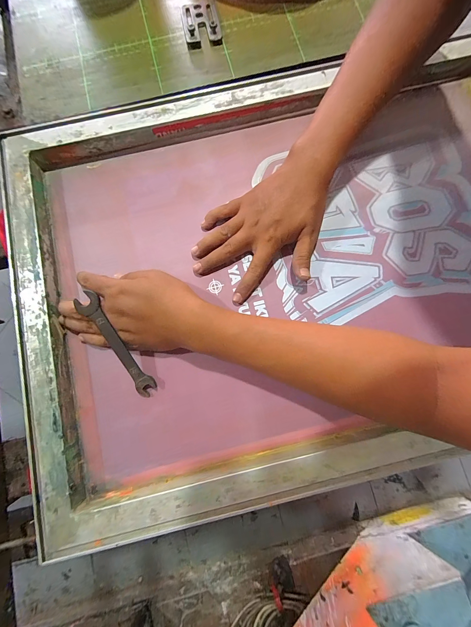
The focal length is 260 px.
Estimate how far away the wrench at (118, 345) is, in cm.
27.2
